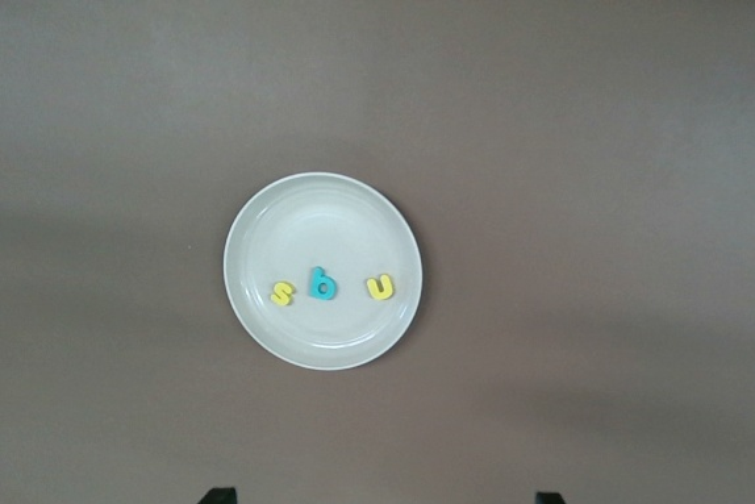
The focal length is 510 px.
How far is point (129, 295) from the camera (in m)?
0.55
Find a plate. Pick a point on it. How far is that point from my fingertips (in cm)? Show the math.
Where the fingertips would meet: at (390, 503), depth ≈ 16.4 cm
Plate: at (322, 257), depth ≈ 52.2 cm
Ahead = object depth − fingertip depth = 52.2 − 16.4 = 35.8 cm
Right of the fingertips ≈ -9.3 cm
Down from the fingertips ≈ -12.2 cm
Total distance = √(ahead² + right² + down²) = √(35.8² + (-9.3)² + (-12.2)²) = 38.9 cm
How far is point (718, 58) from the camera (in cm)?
46.1
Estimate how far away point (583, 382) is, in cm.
54.8
